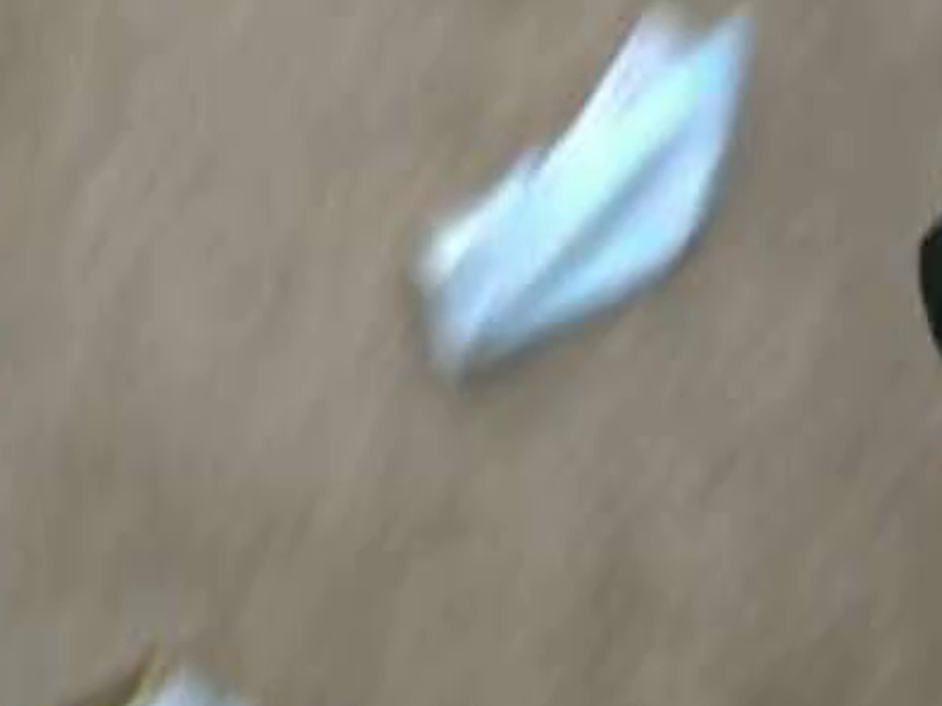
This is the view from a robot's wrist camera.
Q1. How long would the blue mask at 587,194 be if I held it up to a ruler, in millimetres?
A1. about 176 mm

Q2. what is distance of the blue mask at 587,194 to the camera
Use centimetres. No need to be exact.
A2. about 41 cm

